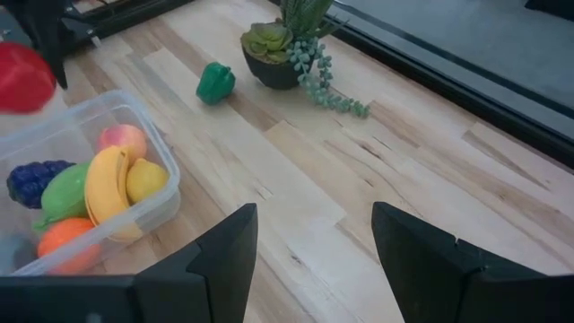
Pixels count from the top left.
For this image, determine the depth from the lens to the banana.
Around 270 mm.
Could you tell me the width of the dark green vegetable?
Around 44 mm.
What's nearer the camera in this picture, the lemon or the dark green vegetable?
The lemon.
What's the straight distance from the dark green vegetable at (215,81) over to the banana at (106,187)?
Around 187 mm.
